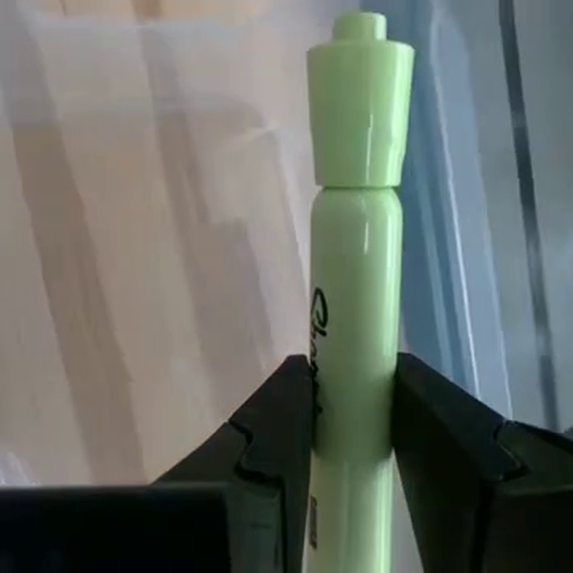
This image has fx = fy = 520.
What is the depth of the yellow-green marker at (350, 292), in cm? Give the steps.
Real size ≈ 1.5 cm
Endpoints: (311, 292), (400, 294)
Apparent size = sqrt((400 - 311)^2 + (294 - 292)^2) = 89 px
Depth = focal length * real size / apparent size = 520 * 1.5 / 89 = 8.8 cm
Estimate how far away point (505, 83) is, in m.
1.306
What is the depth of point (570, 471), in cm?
6.0
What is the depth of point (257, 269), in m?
0.192
